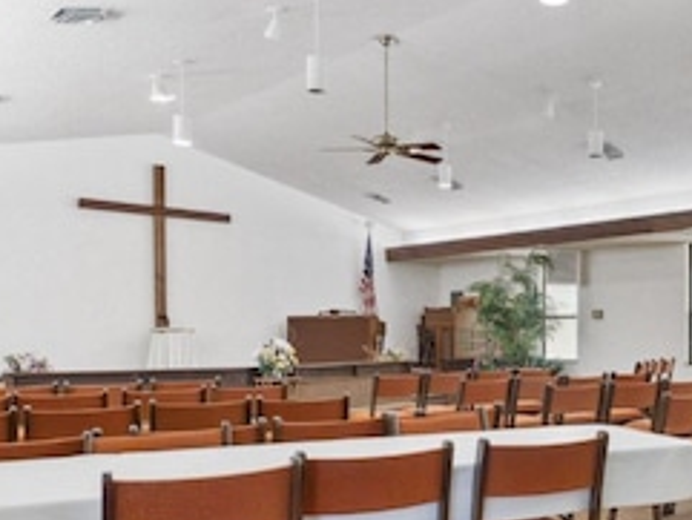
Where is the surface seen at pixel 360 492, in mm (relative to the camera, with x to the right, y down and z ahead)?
(52, 679, 2535)

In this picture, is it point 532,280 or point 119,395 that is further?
point 532,280

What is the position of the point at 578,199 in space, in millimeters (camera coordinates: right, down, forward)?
(3318, -873, 11988)

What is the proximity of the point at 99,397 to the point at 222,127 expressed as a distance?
20.7 feet

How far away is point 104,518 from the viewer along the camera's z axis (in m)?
2.29

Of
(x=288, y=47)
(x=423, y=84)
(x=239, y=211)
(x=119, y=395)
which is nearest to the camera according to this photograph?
(x=119, y=395)

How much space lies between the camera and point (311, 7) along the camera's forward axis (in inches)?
244

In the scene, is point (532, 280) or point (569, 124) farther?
point (532, 280)

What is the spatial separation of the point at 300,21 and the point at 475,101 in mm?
3011

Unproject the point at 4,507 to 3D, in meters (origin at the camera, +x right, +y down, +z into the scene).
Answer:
(-0.82, 0.63, 2.40)

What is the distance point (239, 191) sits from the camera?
13.6m

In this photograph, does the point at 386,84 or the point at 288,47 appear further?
the point at 386,84

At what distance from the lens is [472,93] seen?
8.85 metres

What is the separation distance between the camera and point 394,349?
592 inches

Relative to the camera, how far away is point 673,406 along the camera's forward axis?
4.40m

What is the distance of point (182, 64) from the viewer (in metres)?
7.82

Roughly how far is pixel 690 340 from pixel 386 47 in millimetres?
6703

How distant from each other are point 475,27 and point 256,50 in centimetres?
177

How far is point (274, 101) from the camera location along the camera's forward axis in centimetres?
1040

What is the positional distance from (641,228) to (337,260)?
541cm

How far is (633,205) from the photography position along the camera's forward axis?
37.5 feet

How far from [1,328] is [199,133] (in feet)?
11.1

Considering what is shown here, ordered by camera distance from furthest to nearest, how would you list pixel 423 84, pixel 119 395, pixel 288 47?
1. pixel 423 84
2. pixel 288 47
3. pixel 119 395
